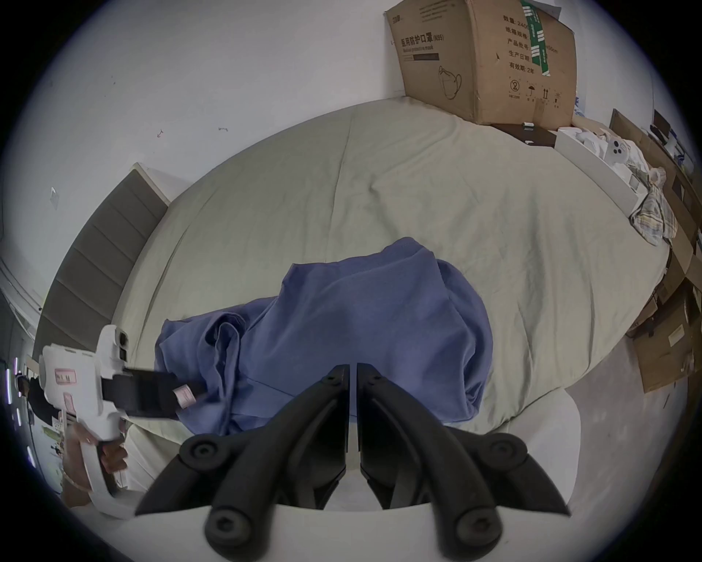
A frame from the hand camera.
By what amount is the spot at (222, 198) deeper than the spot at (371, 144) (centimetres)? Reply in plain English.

Looks like 8.4 centimetres.

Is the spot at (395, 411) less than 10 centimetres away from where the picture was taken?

yes

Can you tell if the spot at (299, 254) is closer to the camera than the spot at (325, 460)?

no

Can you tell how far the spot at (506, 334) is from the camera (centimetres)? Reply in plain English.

Estimated at 15.9 centimetres.

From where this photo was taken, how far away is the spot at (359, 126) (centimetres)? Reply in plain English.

Estimated at 52.7 centimetres.

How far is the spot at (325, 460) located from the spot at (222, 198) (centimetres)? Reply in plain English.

Around 65.7 centimetres, point to point.

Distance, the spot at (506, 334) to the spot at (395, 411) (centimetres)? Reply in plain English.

About 16.2 centimetres, straight-line.

